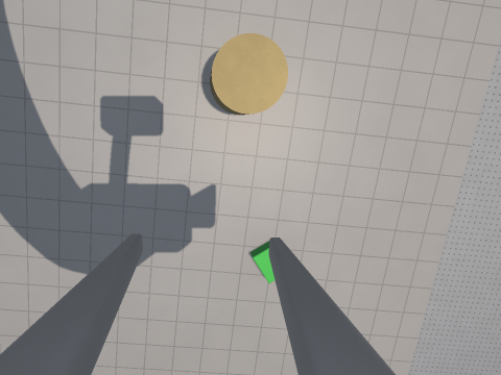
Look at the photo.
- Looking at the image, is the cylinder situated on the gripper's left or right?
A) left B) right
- B)
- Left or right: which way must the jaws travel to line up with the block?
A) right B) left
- A)
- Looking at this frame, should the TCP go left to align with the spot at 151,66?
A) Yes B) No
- A)
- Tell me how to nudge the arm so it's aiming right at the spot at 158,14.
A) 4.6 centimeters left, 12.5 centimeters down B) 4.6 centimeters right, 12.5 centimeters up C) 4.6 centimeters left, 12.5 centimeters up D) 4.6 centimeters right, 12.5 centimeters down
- C)
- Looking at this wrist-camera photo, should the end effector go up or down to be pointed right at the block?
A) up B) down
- B)
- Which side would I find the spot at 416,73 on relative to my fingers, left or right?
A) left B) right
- B)
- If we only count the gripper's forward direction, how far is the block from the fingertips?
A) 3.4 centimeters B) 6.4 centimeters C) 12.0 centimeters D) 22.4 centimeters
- C)
